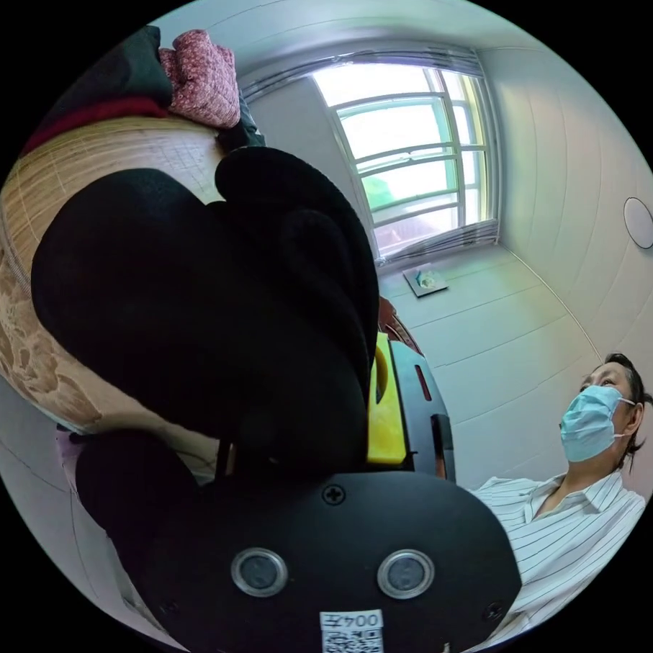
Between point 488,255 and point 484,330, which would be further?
point 488,255

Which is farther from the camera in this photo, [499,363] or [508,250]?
[508,250]

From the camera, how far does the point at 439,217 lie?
14.931ft

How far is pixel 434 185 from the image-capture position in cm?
397.3

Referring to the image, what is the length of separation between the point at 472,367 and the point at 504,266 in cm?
358.6

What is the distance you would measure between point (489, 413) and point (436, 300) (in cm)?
281.9

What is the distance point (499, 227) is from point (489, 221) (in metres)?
0.491

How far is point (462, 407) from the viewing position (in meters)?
2.710

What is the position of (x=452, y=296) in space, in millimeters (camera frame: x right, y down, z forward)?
(3010, -745, 4253)

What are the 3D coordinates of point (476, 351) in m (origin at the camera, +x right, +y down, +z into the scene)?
(2.871, 0.451, 3.202)

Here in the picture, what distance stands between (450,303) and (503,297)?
4.696ft

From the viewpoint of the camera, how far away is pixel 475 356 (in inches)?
123.89

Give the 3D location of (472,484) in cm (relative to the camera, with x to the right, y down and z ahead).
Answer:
(214.4, 230.4, 189.0)

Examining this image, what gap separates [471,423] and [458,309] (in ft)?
8.358

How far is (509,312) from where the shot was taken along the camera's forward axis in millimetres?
3368

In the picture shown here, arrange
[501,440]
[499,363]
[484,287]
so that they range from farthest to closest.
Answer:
[484,287] > [499,363] > [501,440]

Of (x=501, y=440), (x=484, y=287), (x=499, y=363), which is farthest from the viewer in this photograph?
(x=484, y=287)

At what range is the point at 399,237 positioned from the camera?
5002 mm

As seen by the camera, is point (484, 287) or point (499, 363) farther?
point (484, 287)

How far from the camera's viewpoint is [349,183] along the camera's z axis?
3.801 meters

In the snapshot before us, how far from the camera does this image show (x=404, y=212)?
4.507 m

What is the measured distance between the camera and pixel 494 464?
6.262ft

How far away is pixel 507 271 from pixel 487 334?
8.166ft
